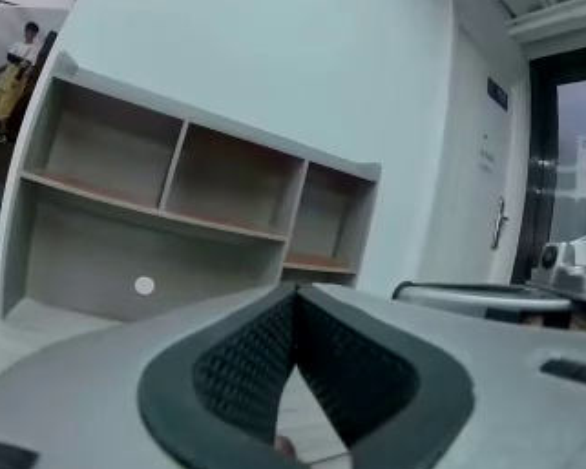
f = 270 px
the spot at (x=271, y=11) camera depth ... 664 millimeters
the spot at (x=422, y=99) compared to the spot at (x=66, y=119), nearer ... the spot at (x=66, y=119)
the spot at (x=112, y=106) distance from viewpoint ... 568 millimeters
